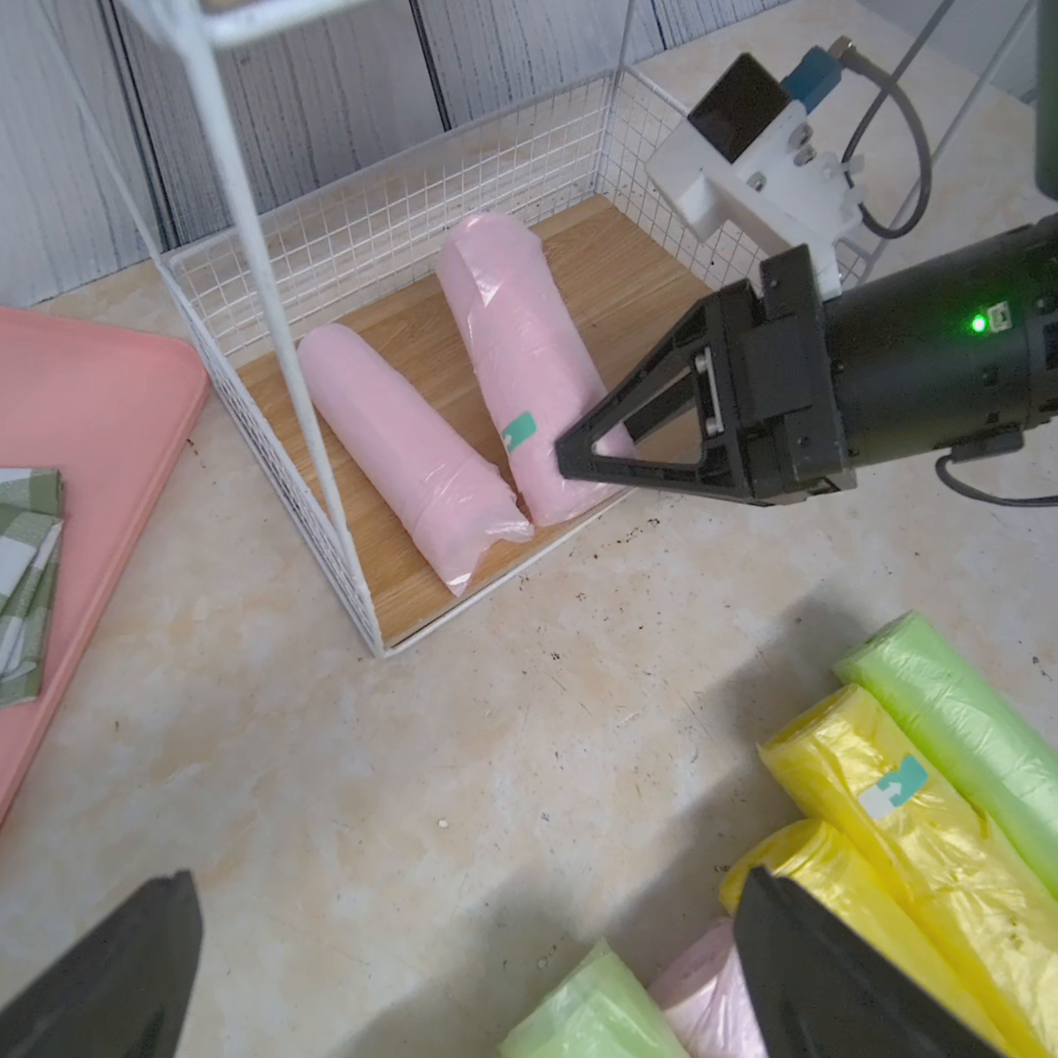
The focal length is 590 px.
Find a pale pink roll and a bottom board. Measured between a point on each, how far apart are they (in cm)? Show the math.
Pale pink roll: pixel (445, 491), depth ~ 26.2 cm
Bottom board: pixel (622, 280), depth ~ 38.0 cm
Offset across the image ~ 17.8 cm
Depth offset = 38.0 - 26.2 = 11.8 cm
Distance = sqrt(offset across the image**2 + depth offset**2) = sqrt(17.8**2 + 11.8**2) = 21.4 cm
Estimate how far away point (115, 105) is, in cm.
36.1
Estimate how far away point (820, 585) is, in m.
0.305
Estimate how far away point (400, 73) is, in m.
0.424
